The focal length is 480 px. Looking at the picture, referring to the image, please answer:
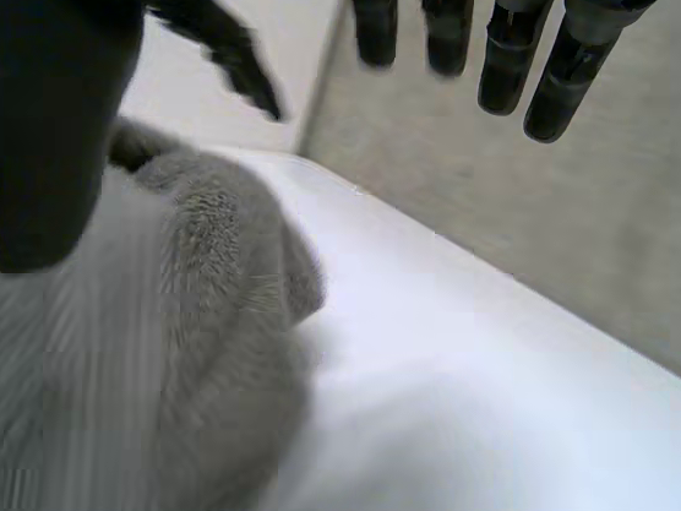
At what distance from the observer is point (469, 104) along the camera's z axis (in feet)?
2.216

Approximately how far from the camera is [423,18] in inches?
28.59

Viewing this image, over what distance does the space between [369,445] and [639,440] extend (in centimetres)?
24.0

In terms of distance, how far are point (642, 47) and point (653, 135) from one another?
3.90 inches

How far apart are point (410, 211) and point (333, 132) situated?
0.231 meters

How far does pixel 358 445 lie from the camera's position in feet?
1.052

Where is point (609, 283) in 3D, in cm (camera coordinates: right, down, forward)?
(31.4, 3.3, 55.4)

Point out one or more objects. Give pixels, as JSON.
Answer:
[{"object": "towel", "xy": [174, 365]}]

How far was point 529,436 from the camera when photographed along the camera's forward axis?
1.216ft

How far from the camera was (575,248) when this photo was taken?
22.86 inches

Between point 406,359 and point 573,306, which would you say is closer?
point 406,359

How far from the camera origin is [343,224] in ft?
2.120

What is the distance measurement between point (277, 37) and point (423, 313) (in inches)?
21.69

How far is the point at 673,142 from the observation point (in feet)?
1.646

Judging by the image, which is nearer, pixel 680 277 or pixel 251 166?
pixel 680 277

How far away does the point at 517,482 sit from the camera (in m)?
0.331

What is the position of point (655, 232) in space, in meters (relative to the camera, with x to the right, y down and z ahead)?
(0.346, -0.026, 0.517)

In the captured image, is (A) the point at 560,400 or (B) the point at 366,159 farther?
(B) the point at 366,159
